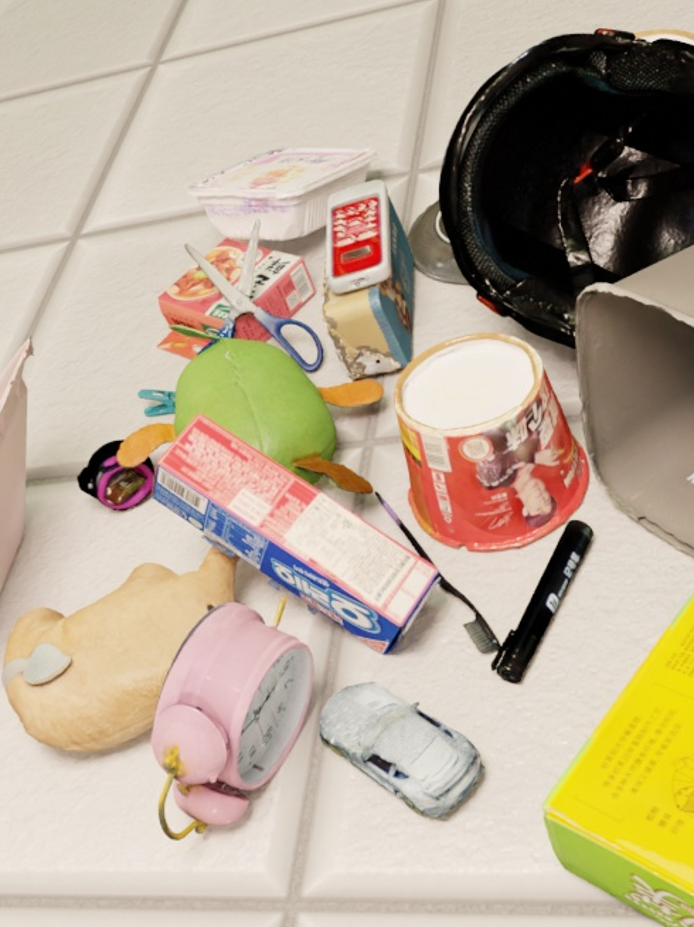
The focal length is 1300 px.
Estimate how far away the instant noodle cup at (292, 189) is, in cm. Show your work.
Endpoints: (210, 222), (372, 159)
Actual size ≈ 17.5 cm
Apparent size = √((372 − 210)² + (222 − 159)²) = 174 px
Distance = focal length × actual size / apparent size = 1300 × 17.5 / 174 = 130.7 cm
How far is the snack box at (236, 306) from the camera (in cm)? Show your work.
Endpoints: (160, 294), (315, 294)
Actual size ≈ 14.8 cm
Apparent size = 315 − 160 = 155 px
Distance = focal length × actual size / apparent size = 1300 × 14.8 / 155 = 124.1 cm
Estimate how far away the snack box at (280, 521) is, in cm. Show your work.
Endpoints: (164, 452), (416, 617)
Actual size ≈ 21.2 cm
Apparent size = √((416 − 164)² + (617 − 452)²) = 301 px
Distance = focal length × actual size / apparent size = 1300 × 21.2 / 301 = 91.6 cm
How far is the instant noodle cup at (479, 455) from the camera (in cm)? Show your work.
Endpoints: (486, 332), (486, 552)
Actual size ≈ 16.1 cm
Apparent size = 552 − 332 = 220 px
Distance = focal length × actual size / apparent size = 1300 × 16.1 / 220 = 95.1 cm
